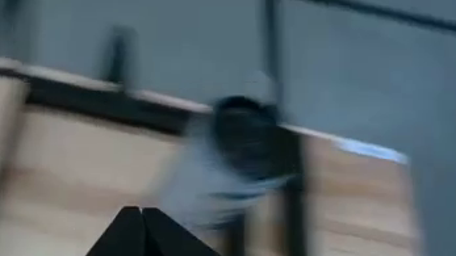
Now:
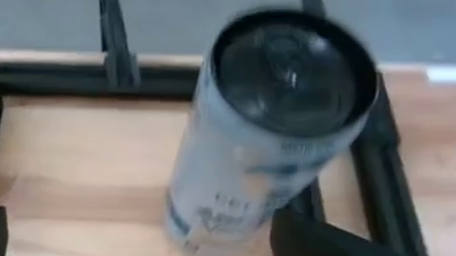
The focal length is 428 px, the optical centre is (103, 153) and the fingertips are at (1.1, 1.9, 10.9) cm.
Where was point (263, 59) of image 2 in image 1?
[241, 127]
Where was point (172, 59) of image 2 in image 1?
[168, 100]
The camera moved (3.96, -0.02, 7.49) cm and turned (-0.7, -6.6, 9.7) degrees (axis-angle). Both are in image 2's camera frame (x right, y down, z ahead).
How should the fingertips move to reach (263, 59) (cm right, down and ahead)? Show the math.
Same point in image 1: (241, 127)
Lens distortion: small
Corrected for the turn = (241, 127) rotated by (0.7, 6.6, -9.7) degrees = (291, 92)
Disparity in y = 92 − 59 = 33 px
Pixels from centre = 92 − 153 = -61 px
Depth = (focal length × move down − pixels from centre × move ahead) / disparity = (428 × (-0.02) − (-61) × 7.49) / 33 = (-8.56 − (-456.89)) / 33 = 448.33 / 33 = 13.6 cm
Right of the camera = (x − centre x) × depth / focal length = (263 − 103) × 13.6 / 428 = 5.1 cm
Down from the camera = (y − centre y) × depth / focal length = (59 − 153) × 13.6 / 428 = -3.0 cm
From the fingertips = (right, down, depth) − fingertips = (5.1, -3.0, 13.6) − (1.1, 1.9, 10.9) = (4.0, -4.9, 2.7) cm
Is that point where the fingertips would close? no
